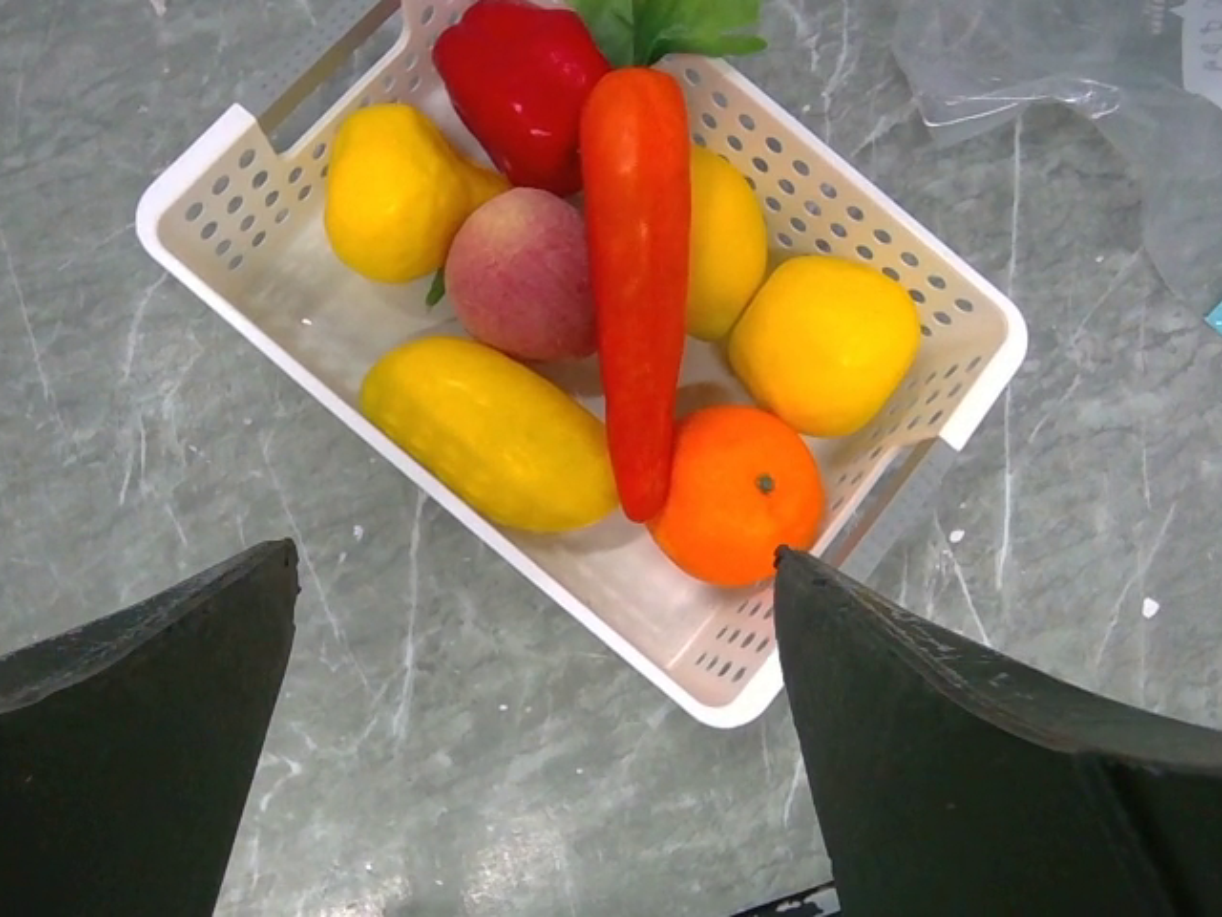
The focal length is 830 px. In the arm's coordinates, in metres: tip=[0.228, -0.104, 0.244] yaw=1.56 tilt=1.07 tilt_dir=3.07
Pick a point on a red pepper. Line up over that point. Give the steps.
Red pepper: pixel (520, 65)
Spot straight below the gripper: (490, 593)
Offset right in the image ≈ 0.003 m
Offset up in the image ≈ 0.211 m
Image right, in the arm's axes = (cos(yaw), sin(yaw)) = (cos(1.56), sin(1.56)) = (0.011, 1.000)
Image up, in the arm's axes = (-sin(yaw), cos(yaw)) = (-1.000, 0.011)
Move = offset right × image right + offset up × image up = 0.003 × (0.011, 1.000) + 0.211 × (-1.000, 0.011) = (-0.211, 0.005) m
Target = tip + move = (0.228, -0.104) + (-0.211, 0.005) = (0.017, -0.099) m
Distance to move = √((-0.211)² + 0.005²) = 0.211 m
Lined up to begin with (within 0.02 m)? 0.211 ≥ 0.02, so no
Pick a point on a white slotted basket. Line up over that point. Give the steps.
White slotted basket: pixel (228, 211)
Spot straight below the gripper: (490, 593)
Offset right in the image ≈ -0.113 m
Offset up in the image ≈ 0.150 m
Image right, in the arm's axes = (cos(yaw), sin(yaw)) = (cos(1.56), sin(1.56)) = (0.011, 1.000)
Image up, in the arm's axes = (-sin(yaw), cos(yaw)) = (-1.000, 0.011)
Move = offset right × image right + offset up × image up = -0.113 × (0.011, 1.000) + 0.150 × (-1.000, 0.011) = (-0.151, -0.111) m
Target = tip + move = (0.228, -0.104) + (-0.151, -0.111) = (0.077, -0.215) m
Distance to move = √((-0.151)² + (-0.111)²) = 0.187 m
Lined up to begin with (within 0.02 m)? 0.187 ≥ 0.02, so no
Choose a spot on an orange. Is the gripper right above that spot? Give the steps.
Orange: pixel (745, 501)
Spot straight below the gripper: (490, 593)
Offset right in the image ≈ 0.096 m
Offset up in the image ≈ 0.035 m
Image right, in the arm's axes = (cos(yaw), sin(yaw)) = (cos(1.56), sin(1.56)) = (0.011, 1.000)
Image up, in the arm's axes = (-sin(yaw), cos(yaw)) = (-1.000, 0.011)
Move = offset right × image right + offset up × image up = 0.096 × (0.011, 1.000) + 0.035 × (-1.000, 0.011) = (-0.034, 0.096) m
Target = tip + move = (0.228, -0.104) + (-0.034, 0.096) = (0.194, -0.008) m
Distance to move = √((-0.034)² + 0.096²) = 0.102 m
Lined up (within 0.02 m)? 0.102 ≥ 0.02, so no
